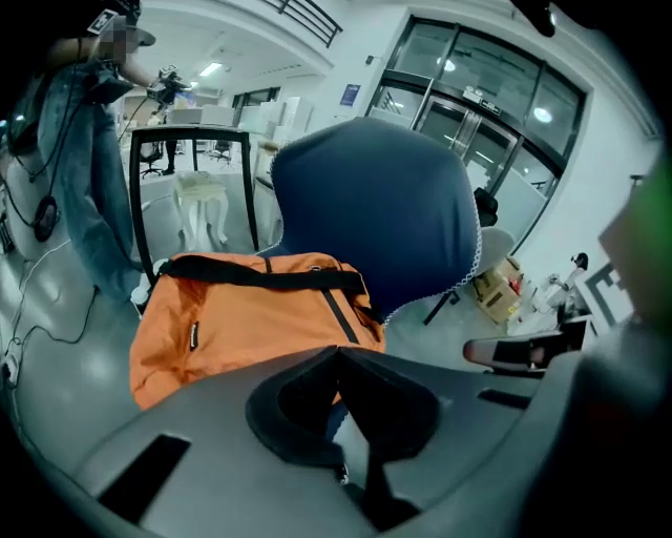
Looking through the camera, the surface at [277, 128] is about 249.4cm away.
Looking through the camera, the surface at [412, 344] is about 88.0cm away.
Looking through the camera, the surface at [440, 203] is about 24.4cm away.
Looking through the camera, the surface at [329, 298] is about 25.7cm away.
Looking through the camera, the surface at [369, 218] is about 30.6cm away.
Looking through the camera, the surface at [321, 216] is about 34.6cm away.
